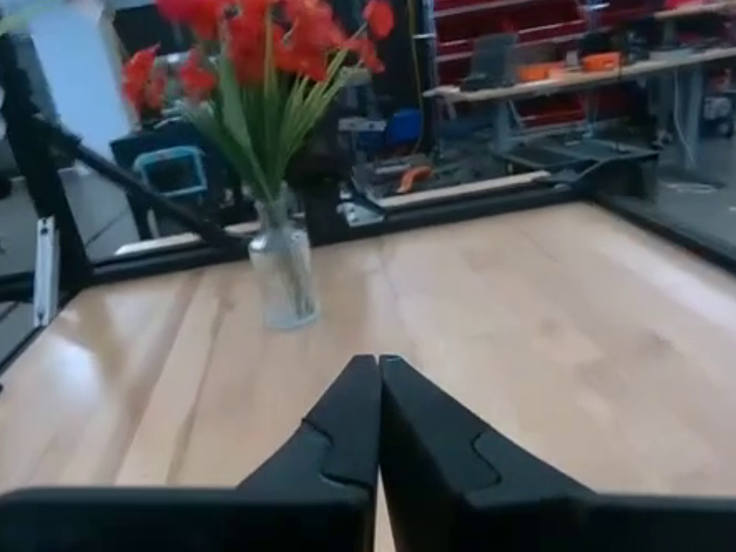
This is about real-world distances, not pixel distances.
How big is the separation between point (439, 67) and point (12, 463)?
4219mm

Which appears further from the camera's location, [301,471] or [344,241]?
[344,241]

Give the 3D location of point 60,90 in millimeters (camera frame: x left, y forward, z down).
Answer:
(2859, 4775, -1724)

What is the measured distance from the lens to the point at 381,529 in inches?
11.49

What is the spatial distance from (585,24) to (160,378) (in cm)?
441.6

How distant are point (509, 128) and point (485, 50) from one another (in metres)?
0.590

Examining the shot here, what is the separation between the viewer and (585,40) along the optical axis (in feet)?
10.447

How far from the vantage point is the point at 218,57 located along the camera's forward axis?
0.434m

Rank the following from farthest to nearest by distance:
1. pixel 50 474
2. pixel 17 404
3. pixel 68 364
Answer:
pixel 68 364, pixel 17 404, pixel 50 474

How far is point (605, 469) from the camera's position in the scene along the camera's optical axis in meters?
0.313

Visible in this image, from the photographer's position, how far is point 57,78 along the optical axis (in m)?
4.741

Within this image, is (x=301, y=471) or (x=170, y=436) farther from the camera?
(x=170, y=436)

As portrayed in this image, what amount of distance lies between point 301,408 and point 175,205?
41.0 centimetres

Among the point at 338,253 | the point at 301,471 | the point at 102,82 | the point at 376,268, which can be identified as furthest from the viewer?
the point at 102,82

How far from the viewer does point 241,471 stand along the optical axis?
1.151 ft

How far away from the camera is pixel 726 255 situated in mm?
516

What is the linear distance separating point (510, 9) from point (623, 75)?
1.432 metres

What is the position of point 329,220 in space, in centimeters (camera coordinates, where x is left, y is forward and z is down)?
(5.4, 74.4, -7.7)

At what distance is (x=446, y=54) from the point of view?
4116 mm

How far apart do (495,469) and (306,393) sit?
1.225 feet

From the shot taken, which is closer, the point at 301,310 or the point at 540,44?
the point at 301,310

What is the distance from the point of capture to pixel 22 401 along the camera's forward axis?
46.7 cm

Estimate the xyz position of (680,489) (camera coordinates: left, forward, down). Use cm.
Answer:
(-16.5, 29.4, 11.4)
